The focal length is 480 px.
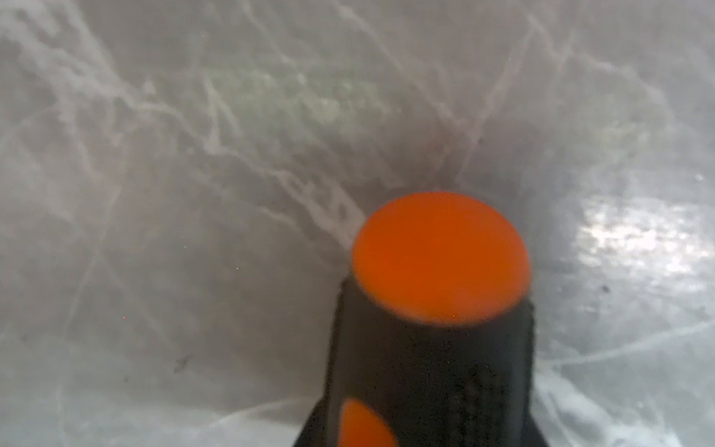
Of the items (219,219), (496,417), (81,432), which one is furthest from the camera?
(81,432)

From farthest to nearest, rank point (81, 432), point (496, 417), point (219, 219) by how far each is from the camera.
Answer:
point (81, 432), point (219, 219), point (496, 417)

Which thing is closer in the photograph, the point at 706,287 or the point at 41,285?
the point at 706,287

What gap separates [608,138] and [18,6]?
9.2 cm

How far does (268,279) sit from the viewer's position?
3.66 inches

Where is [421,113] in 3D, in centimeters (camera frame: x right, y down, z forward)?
(1.0, -1.6, 7.3)

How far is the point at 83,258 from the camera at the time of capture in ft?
0.321

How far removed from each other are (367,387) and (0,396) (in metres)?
0.093

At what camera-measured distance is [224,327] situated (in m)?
0.100

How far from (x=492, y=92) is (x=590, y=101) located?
0.015 metres

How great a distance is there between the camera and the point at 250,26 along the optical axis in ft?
0.237

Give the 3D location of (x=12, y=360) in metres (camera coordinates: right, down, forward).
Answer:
(-0.068, 0.024, 0.113)

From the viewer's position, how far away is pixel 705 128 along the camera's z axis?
2.60 inches

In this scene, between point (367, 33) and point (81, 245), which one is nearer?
point (367, 33)

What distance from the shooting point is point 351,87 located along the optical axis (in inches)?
2.90

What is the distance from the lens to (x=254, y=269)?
0.304 ft

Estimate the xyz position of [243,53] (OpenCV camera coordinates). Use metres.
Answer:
(-0.017, -0.025, 0.074)

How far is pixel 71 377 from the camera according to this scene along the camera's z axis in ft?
0.369

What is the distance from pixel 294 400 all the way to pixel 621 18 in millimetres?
89

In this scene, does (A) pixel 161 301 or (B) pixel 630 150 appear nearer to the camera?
(B) pixel 630 150

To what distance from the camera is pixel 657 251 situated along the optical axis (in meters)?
0.077

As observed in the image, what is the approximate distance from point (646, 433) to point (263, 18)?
0.333 ft
